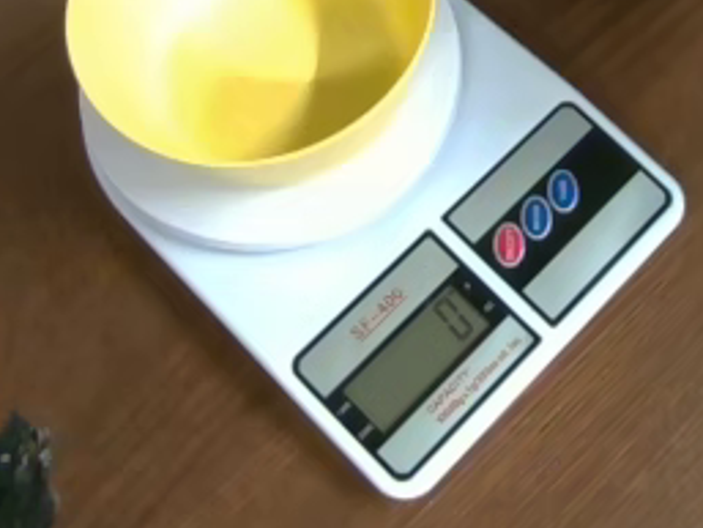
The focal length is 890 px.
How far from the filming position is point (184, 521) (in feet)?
1.06

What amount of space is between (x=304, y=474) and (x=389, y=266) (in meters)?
0.08

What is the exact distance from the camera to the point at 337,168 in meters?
0.31

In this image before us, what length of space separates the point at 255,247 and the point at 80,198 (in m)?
0.09

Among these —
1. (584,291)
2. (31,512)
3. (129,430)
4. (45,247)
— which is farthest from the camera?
(45,247)

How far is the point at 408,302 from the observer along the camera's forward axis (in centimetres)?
31.3

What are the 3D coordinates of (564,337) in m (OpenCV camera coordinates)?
(0.075, 0.026, 0.308)

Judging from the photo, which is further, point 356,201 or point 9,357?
point 9,357

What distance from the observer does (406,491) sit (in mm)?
300

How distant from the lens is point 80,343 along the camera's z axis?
1.146ft

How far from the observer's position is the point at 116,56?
12.11 inches

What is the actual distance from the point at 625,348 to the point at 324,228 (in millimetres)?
117

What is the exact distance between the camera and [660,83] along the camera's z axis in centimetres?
34.7

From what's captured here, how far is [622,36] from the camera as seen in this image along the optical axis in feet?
1.17

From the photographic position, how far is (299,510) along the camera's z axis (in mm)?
318

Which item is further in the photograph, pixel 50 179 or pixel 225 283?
pixel 50 179

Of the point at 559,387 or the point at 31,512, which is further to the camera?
the point at 559,387

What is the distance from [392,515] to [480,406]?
1.89 inches

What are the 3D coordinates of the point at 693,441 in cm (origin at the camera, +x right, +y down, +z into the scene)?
(12.0, 6.2, 30.5)

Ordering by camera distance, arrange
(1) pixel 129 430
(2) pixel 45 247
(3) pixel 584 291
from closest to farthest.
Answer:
(3) pixel 584 291
(1) pixel 129 430
(2) pixel 45 247

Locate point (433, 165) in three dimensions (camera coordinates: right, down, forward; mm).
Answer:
(31, -36, 324)

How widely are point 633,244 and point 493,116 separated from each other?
0.07 m
